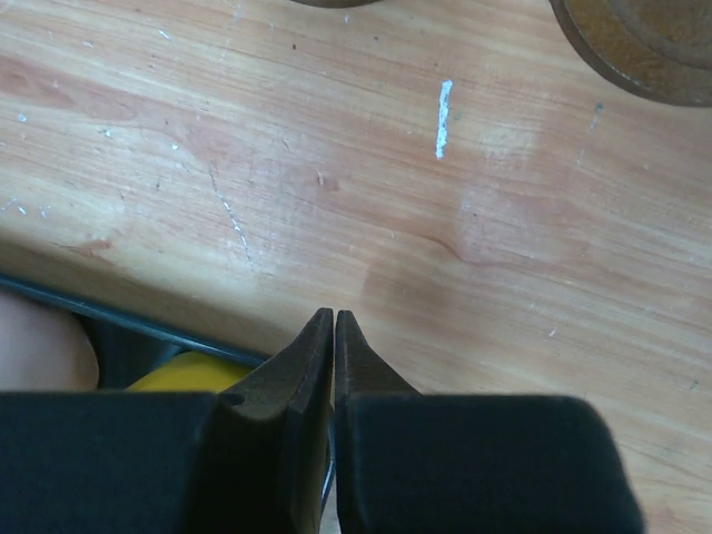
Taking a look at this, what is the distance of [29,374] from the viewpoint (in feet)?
0.550

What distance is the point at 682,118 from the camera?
0.456 ft

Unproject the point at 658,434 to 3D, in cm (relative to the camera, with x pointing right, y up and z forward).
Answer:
(12.2, -6.8, 17.1)

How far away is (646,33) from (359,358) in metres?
0.127

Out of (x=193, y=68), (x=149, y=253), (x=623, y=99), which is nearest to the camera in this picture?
(x=623, y=99)

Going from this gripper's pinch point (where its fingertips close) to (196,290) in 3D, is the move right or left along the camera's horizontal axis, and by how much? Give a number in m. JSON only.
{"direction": "left", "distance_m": 0.061}

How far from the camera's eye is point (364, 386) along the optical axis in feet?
0.270

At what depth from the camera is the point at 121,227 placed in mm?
185

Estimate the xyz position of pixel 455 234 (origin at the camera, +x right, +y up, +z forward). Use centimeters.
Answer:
(3.8, 1.1, 16.2)

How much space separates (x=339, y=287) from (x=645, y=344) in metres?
0.118

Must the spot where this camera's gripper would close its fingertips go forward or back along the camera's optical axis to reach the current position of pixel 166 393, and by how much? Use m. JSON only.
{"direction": "back", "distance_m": 0.115}

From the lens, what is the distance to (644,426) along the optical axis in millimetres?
171

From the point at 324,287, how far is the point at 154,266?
0.250 ft

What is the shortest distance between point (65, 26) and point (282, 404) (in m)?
0.178

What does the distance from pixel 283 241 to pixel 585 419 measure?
5.89 inches

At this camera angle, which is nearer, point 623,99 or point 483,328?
point 623,99

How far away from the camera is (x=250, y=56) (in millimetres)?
156

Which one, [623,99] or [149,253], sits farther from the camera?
[149,253]

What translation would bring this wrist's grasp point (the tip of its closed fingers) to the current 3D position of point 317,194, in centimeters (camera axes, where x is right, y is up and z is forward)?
(-0.7, 4.6, 1.7)

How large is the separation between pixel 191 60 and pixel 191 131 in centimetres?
2.6

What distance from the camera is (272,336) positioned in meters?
0.187

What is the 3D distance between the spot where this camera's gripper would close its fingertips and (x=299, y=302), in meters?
0.035

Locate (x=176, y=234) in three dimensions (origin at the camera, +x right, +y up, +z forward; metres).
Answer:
(-0.074, 0.013, 0.181)

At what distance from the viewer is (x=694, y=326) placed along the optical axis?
0.157m

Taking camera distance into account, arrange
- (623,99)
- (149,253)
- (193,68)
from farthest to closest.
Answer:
(149,253)
(193,68)
(623,99)

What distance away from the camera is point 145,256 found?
0.187 meters
